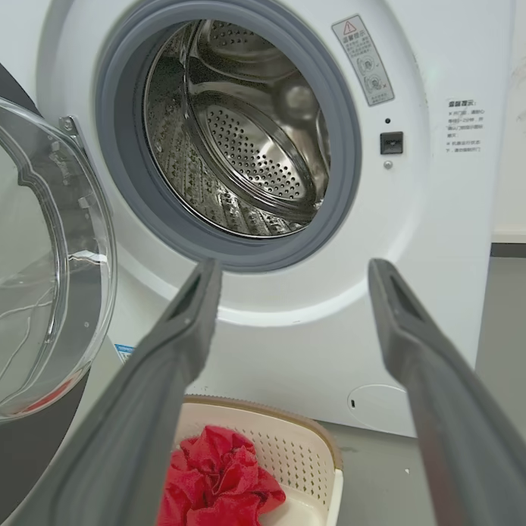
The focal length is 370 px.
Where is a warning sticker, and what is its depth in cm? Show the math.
Location: (349, 30)
Endpoints: (345, 19), (384, 101)
Size in pixels = √((384 - 345)² + (101 - 19)²) = 91 px
Physical size ≈ 8.2 cm
Depth = focal length · physical size / size in pixels = 370 · 8.2 / 91 = 33.3 cm
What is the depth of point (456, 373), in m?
0.08
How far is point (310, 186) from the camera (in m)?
0.85
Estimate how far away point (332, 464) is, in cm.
45.2
